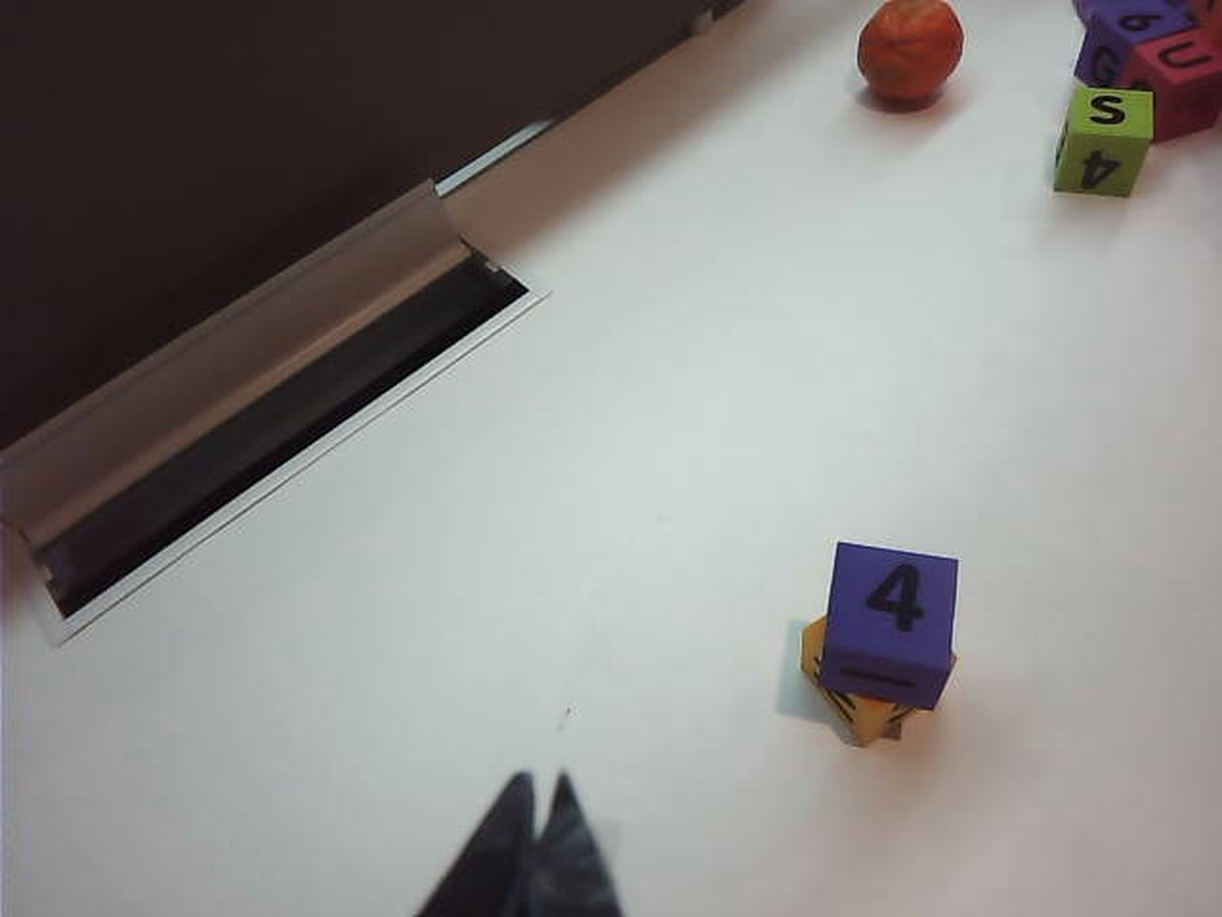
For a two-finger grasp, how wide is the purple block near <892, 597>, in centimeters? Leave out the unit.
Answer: 5.0
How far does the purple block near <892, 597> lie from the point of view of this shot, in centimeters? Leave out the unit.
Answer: 36.7
